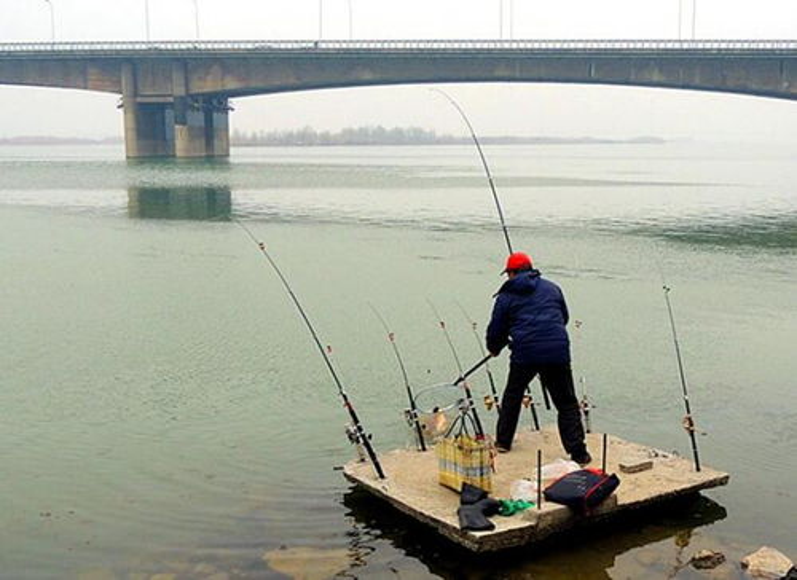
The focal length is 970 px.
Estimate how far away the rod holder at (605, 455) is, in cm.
663.7
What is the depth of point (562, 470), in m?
6.477
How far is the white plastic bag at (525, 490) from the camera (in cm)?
618.0
